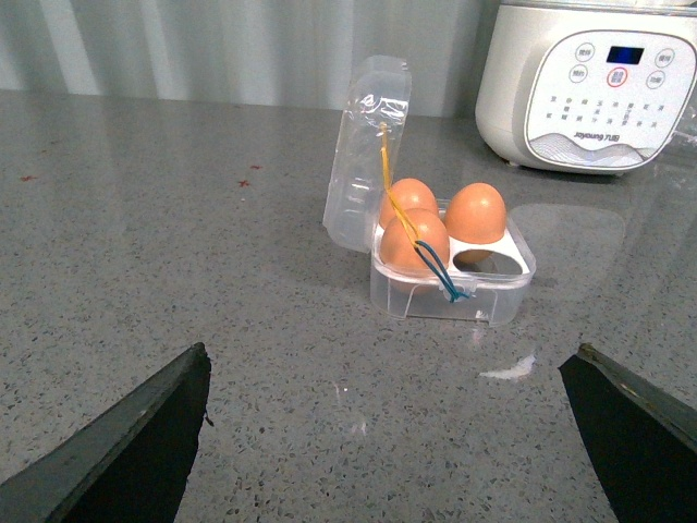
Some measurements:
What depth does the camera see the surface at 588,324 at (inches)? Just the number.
10.8
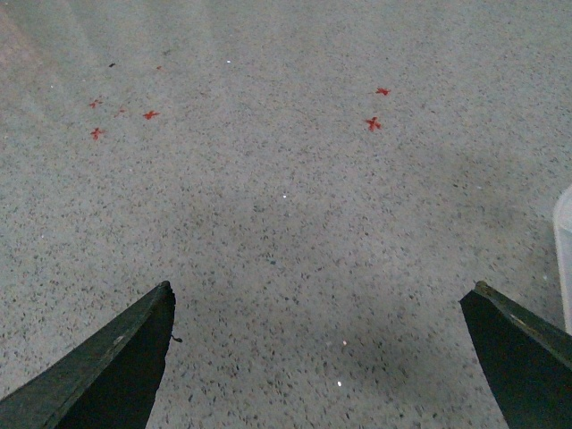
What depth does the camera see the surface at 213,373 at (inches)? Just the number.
7.6
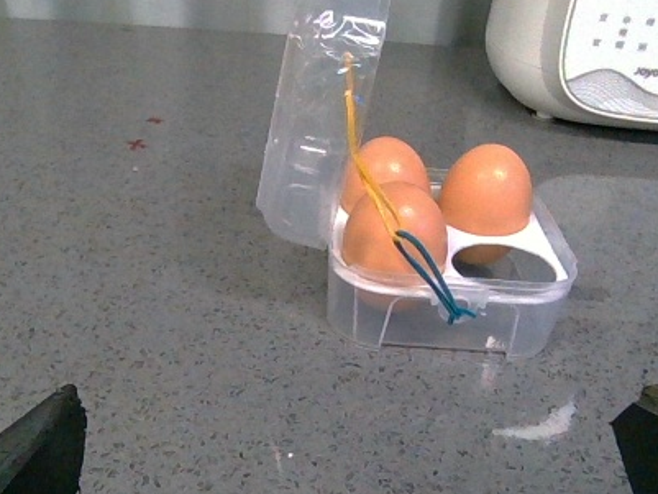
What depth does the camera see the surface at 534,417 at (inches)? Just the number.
9.5
